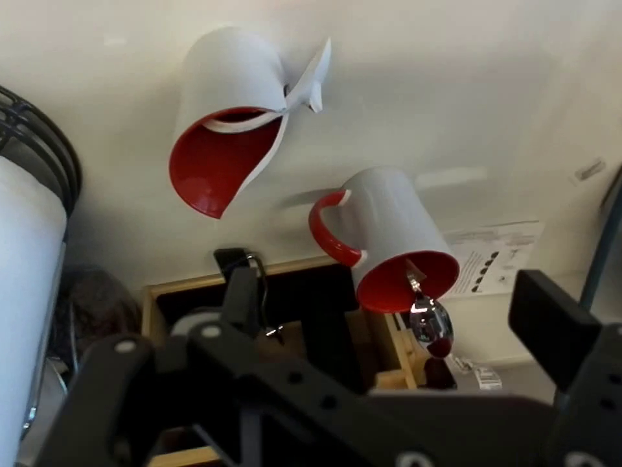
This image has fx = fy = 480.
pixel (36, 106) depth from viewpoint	13.6 inches
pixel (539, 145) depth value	18.4 inches
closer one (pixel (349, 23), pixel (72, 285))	Pixel (349, 23)
